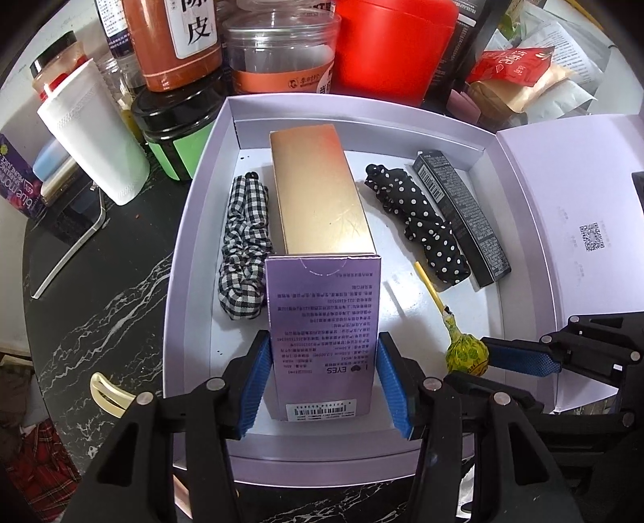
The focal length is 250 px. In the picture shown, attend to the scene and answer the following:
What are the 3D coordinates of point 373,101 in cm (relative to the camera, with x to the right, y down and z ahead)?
(3.6, -11.4, 14.6)

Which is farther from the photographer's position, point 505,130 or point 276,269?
point 505,130

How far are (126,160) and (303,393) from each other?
212 mm

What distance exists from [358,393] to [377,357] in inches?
0.93

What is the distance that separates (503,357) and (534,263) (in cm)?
7.4

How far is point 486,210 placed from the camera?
7.15 inches

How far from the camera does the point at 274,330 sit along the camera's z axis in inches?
4.13

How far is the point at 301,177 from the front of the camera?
134 millimetres

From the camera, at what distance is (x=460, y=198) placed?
0.17 meters

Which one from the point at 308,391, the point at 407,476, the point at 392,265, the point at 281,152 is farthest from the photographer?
the point at 392,265

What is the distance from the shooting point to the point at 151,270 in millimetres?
150

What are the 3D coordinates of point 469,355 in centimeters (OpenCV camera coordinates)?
(8.1, 5.0, 11.1)

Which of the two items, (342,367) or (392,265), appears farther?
(392,265)

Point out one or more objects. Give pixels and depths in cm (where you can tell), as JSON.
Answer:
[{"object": "gold carton", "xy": [318, 193], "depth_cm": 13.1}, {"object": "purple carton", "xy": [322, 322], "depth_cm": 10.6}, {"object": "open lilac gift box", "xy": [197, 225], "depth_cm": 11.8}, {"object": "black marble table", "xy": [100, 306]}, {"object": "box stand jars", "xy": [282, 48]}, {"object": "polka-dot scrunchie", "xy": [419, 225], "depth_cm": 15.2}]

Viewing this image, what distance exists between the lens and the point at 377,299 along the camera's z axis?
108mm

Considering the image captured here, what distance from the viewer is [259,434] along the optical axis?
0.390ft

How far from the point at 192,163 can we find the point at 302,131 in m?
0.08

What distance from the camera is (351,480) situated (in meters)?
0.07
